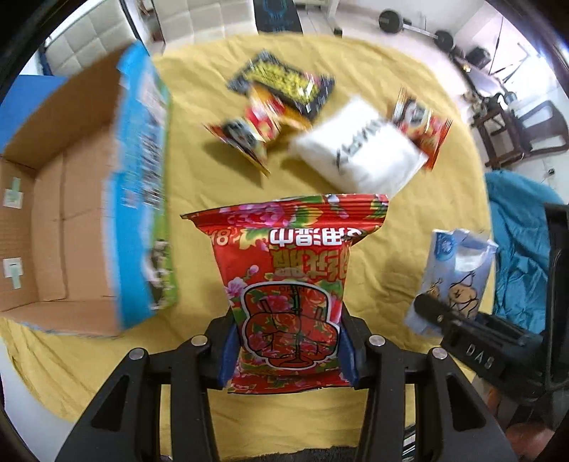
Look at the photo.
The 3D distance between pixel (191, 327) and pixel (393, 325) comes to 291 millimeters.
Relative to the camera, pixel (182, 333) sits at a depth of 264 millimeters.
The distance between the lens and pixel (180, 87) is 276 millimeters.
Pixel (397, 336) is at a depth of 275 millimeters.
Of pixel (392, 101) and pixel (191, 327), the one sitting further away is pixel (392, 101).
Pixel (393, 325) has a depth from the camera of 277 millimeters.
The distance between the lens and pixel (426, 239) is 291 millimeters.
